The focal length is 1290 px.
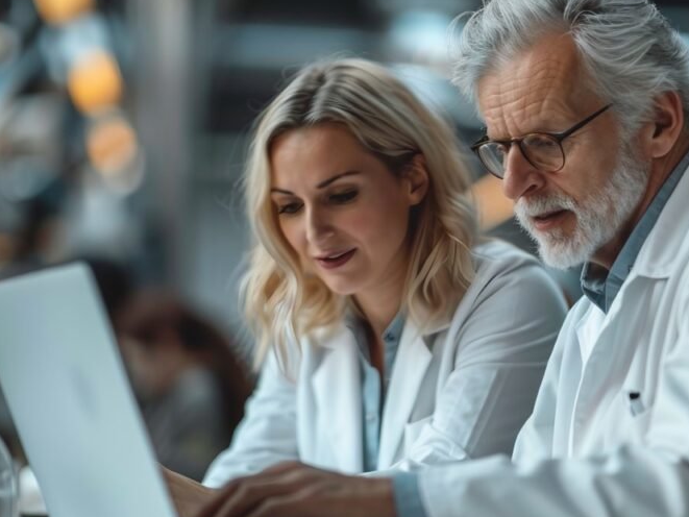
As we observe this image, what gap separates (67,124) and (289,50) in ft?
8.30

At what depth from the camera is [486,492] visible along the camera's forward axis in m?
1.22

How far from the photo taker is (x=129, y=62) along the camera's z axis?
8.29 m

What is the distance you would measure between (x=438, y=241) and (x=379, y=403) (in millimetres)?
295

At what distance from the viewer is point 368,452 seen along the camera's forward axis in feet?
7.23

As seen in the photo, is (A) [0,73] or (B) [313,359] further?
(A) [0,73]

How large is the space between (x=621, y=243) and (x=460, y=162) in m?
0.50

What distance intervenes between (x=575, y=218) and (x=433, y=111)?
1.87 ft

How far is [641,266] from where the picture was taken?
158 centimetres

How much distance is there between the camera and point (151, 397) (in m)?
4.81

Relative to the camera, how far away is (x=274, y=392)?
2.46 m

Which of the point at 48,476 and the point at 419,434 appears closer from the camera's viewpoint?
the point at 48,476

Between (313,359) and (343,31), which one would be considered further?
(343,31)

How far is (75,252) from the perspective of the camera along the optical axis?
24.4ft

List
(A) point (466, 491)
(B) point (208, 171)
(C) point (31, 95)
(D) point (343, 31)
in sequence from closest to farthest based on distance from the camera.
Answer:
(A) point (466, 491) → (C) point (31, 95) → (D) point (343, 31) → (B) point (208, 171)

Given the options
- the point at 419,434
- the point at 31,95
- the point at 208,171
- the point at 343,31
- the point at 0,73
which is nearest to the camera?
the point at 419,434

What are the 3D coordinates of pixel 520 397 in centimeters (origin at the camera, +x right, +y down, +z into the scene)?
(27, 22, 199)

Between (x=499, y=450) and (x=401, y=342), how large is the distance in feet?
0.90

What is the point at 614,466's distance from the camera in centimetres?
123

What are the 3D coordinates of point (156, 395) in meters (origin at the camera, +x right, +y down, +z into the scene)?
(-0.69, 0.51, 4.81)

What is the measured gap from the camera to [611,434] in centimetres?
155

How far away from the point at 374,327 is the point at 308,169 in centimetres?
34

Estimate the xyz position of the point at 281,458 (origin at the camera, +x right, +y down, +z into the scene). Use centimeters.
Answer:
(-11, 37, 237)
